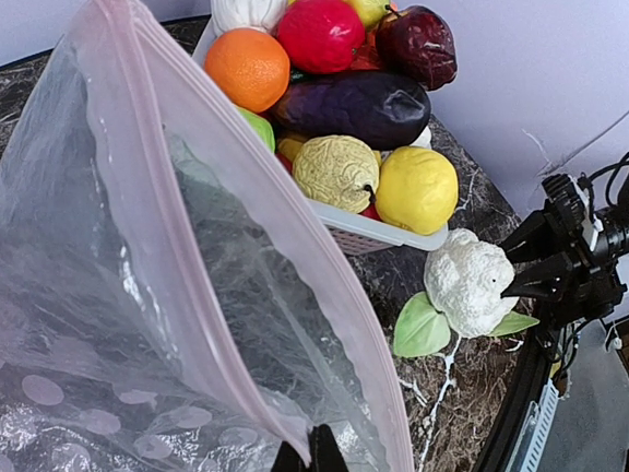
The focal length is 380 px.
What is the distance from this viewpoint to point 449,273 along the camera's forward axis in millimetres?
325

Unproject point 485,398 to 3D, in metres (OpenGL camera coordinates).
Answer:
(0.217, -0.203, -0.409)

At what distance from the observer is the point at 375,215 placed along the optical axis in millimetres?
321

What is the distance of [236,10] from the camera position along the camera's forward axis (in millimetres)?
285

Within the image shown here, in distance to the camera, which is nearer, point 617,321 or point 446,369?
point 446,369

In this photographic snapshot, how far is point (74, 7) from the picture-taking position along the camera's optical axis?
1.110 feet

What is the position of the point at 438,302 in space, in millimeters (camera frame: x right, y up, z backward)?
(115, -61, -331)

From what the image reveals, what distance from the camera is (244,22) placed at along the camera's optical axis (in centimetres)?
29.0

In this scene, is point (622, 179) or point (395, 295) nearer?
point (395, 295)

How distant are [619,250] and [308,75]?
35.6cm

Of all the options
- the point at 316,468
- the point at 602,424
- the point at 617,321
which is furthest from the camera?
the point at 617,321

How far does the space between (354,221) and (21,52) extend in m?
0.452

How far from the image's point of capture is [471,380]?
0.411m

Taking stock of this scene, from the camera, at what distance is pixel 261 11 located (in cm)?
28.8

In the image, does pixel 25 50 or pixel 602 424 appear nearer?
pixel 25 50

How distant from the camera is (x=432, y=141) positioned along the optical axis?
0.639 meters

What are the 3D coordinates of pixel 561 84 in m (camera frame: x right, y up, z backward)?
(0.471, 0.287, -0.566)

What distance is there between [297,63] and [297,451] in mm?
303

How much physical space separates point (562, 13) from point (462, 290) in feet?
1.923

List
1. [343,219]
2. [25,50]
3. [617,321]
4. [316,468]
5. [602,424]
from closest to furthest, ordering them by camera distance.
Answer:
[316,468] → [343,219] → [25,50] → [602,424] → [617,321]

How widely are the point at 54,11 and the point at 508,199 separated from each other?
87.6 cm

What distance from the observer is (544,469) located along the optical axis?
0.402 meters

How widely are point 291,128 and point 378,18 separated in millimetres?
135
